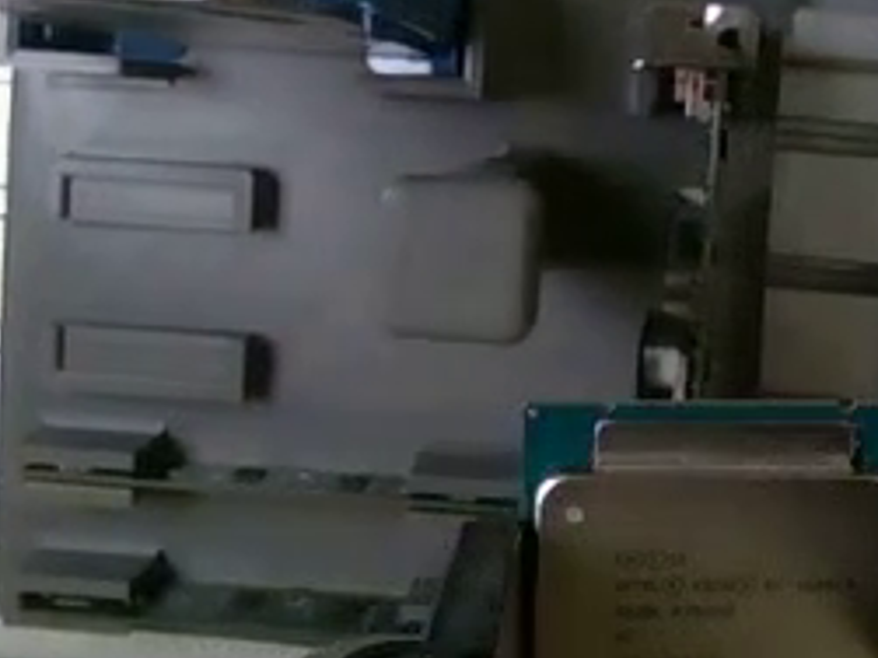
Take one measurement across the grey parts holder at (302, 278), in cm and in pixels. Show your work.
Physical size ~ 21.2 cm
Opposite edges: (6, 278), (761, 294)
Apparent size = sqrt((761 - 6)**2 + (294 - 278)**2) = 755 px
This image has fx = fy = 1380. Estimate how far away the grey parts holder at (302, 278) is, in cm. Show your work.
Distance from the camera = focal length * physical size / apparent size = 1380 * 21.2 / 755 = 38.7 cm
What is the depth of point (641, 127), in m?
0.377
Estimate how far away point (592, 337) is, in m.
0.380
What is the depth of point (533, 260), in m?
0.247
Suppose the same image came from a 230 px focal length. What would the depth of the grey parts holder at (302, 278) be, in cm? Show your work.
Distance from the camera = focal length * physical size / apparent size = 230 * 21.2 / 755 = 6.5 cm
